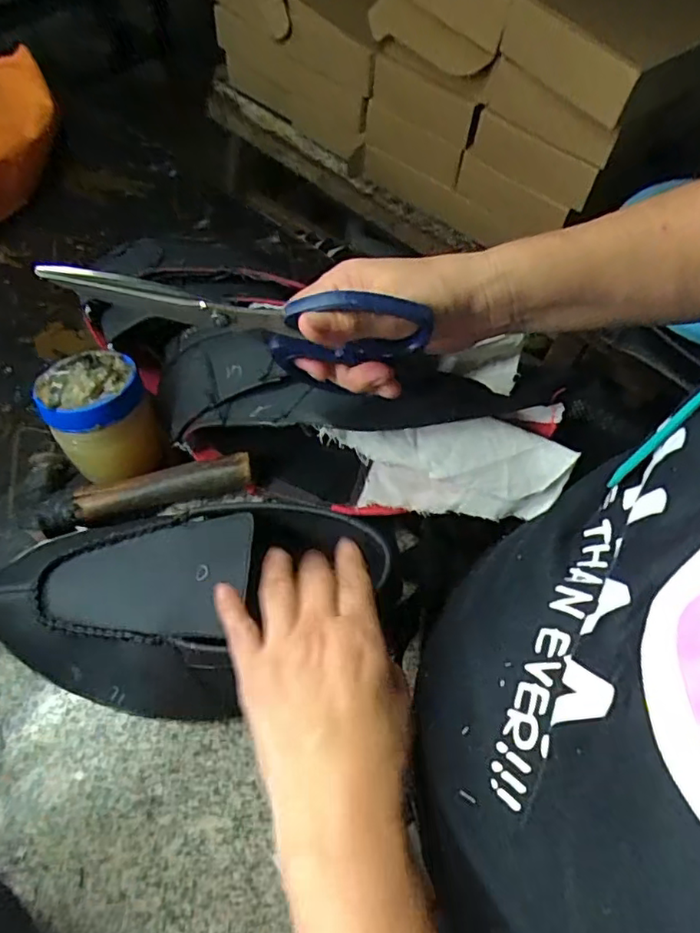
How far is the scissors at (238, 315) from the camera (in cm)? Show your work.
Edge pixels: (34, 275), (432, 310)
Actual size across the line of sight ≈ 21.1 cm
Apparent size = √((432 − 34)² + (310 − 275)²) = 400 px
Focal length ≈ 600 px
Distance from the camera = focal length × actual size ÷ apparent size = 600 × 21.1 ÷ 400 = 31.6 cm
